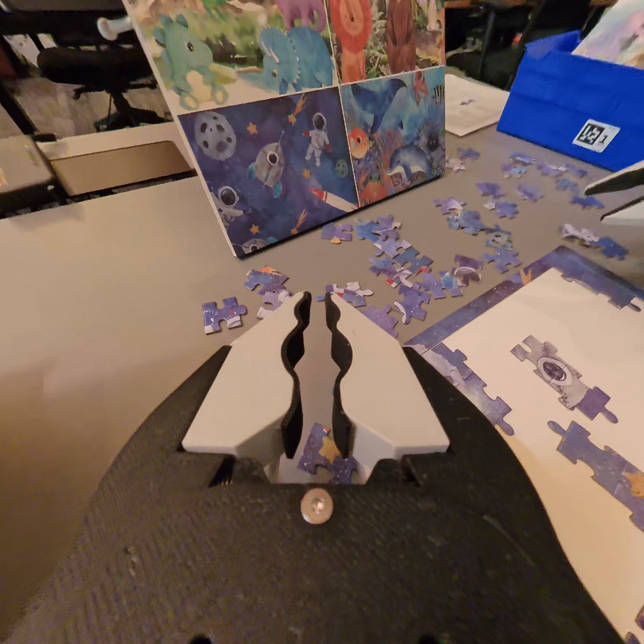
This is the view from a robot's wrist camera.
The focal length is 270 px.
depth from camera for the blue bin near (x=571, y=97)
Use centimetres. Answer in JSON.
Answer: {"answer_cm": 38}
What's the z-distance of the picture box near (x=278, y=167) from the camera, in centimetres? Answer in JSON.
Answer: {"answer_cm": 24}
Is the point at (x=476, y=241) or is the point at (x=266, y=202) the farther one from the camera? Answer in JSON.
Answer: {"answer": "point at (x=476, y=241)"}
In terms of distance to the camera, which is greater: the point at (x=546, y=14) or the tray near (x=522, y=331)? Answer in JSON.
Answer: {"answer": "point at (x=546, y=14)"}
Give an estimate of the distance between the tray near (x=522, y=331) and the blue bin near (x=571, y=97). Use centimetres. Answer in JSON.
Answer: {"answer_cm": 40}
